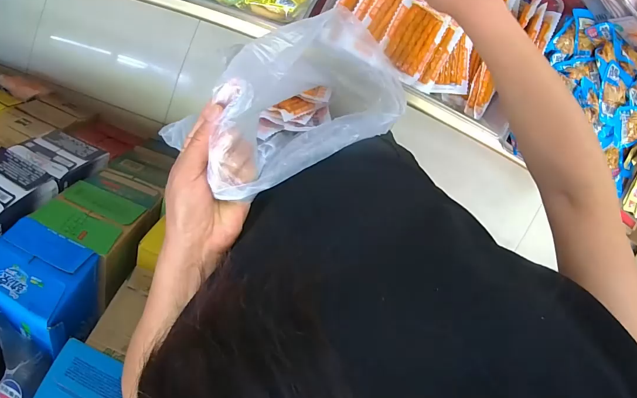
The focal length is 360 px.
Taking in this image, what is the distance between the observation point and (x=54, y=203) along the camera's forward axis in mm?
694

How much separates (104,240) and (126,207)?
0.152 metres

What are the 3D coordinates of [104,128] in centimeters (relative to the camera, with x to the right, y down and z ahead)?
(-84.0, -27.1, 119.5)

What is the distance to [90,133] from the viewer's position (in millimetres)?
1141

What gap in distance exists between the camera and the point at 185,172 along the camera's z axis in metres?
0.255

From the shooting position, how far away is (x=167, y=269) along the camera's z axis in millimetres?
271

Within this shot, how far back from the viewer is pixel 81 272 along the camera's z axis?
21.76 inches

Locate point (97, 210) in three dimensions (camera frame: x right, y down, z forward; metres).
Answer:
(-0.532, 0.021, 0.739)

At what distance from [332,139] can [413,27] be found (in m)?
0.185

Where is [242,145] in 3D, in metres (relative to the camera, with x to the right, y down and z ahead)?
(-0.060, -0.041, 0.273)

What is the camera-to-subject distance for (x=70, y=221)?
0.673 metres

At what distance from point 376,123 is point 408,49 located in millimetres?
103

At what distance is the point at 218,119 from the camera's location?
10.10 inches

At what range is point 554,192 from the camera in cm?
27.6

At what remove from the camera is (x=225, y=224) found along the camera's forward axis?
0.278 metres
